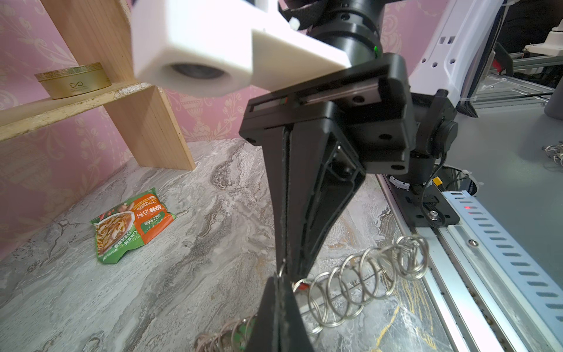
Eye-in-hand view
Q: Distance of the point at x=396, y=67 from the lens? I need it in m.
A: About 0.086 meters.
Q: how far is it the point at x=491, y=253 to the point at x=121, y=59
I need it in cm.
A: About 68.0 centimeters.
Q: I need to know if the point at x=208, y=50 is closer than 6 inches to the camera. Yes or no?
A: Yes.
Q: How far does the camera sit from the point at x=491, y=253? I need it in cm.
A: About 25.0 centimeters.
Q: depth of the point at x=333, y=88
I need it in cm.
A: About 10.6 centimeters.
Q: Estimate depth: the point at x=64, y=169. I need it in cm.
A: About 49.4 centimeters.
